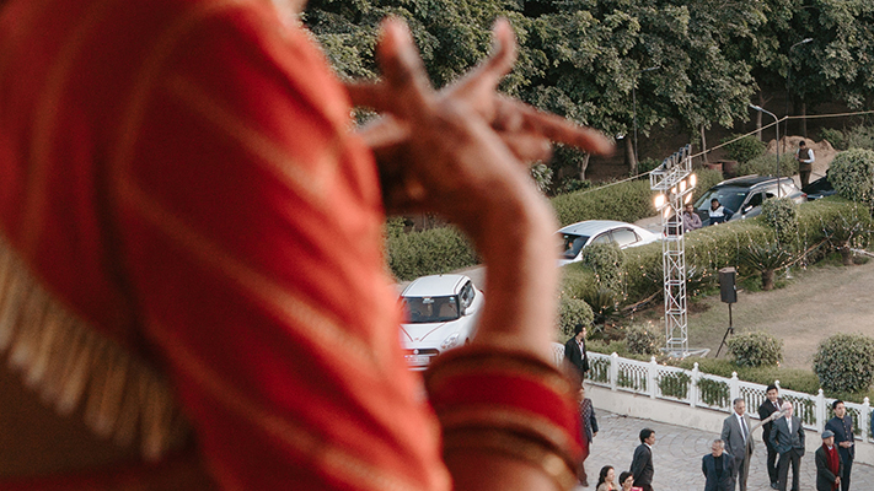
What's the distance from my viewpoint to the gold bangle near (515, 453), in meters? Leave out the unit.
1.37

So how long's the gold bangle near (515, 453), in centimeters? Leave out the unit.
6

